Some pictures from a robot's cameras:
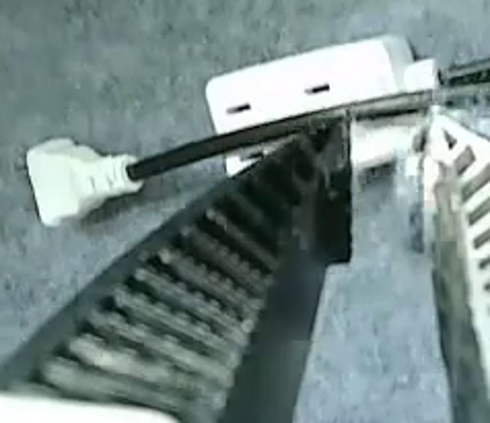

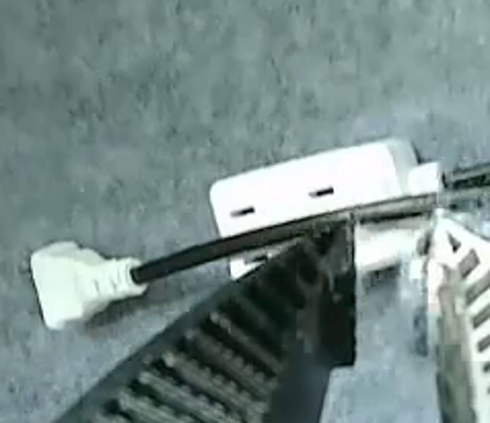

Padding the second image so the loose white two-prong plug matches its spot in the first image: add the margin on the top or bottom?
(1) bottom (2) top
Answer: 1
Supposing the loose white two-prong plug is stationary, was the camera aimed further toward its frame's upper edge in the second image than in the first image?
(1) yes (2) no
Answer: 1
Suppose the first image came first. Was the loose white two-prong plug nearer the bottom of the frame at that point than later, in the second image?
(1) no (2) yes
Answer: 1
